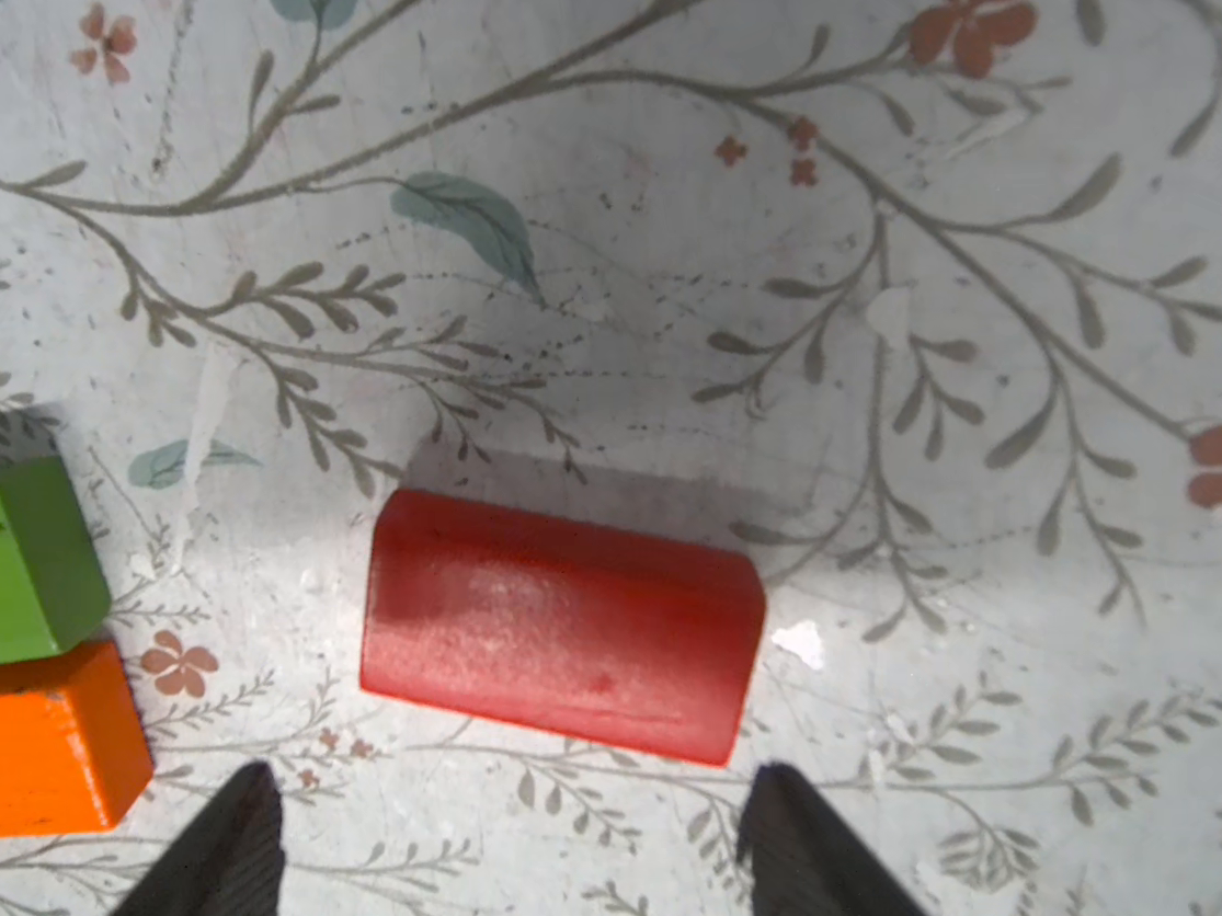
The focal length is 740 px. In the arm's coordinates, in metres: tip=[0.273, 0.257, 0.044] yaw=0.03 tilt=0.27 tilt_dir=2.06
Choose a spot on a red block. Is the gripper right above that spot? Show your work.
Red block: pixel (559, 626)
Spot straight below the gripper: (544, 703)
Error right in the picture: about 0.002 m
Error up in the picture: about 0.013 m
Picture right, in the arm's axes = (cos(yaw), sin(yaw)) = (cos(0.03), sin(0.03)) = (1.000, 0.030)
Picture up, in the arm's axes = (-sin(yaw), cos(yaw)) = (-0.030, 1.000)
Move = error right * picture right + error up * picture up = 0.002 * (1.000, 0.030) + 0.013 * (-0.030, 1.000) = (0.002, 0.013) m
New position = tip + move = (0.273, 0.257) + (0.002, 0.013) = (0.275, 0.270) m
Length of the move = sqrt(0.002^2 + 0.013^2) = 0.013 m
Lined up (within 0.02 m)? 0.013 < 0.02, so yes
